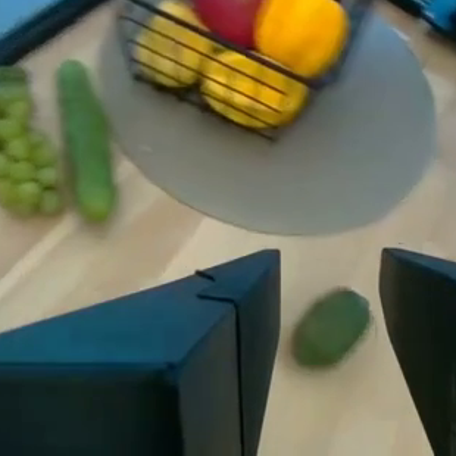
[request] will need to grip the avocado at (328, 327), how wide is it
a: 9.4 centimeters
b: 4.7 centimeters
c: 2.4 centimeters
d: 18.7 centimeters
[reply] b: 4.7 centimeters
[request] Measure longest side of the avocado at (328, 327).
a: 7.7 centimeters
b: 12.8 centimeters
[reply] a: 7.7 centimeters
